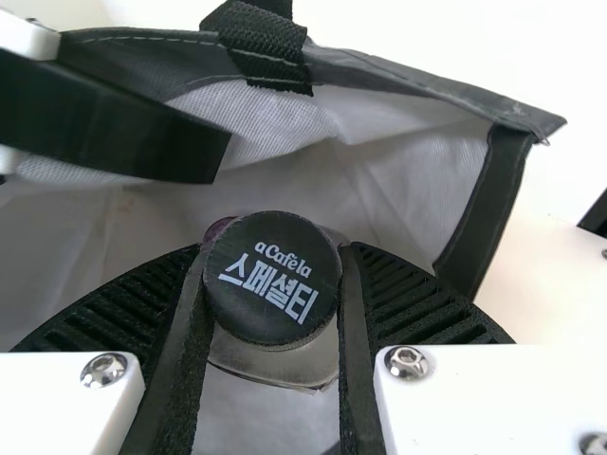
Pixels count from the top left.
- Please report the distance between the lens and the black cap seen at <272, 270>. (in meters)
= 0.098
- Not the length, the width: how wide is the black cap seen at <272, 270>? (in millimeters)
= 35
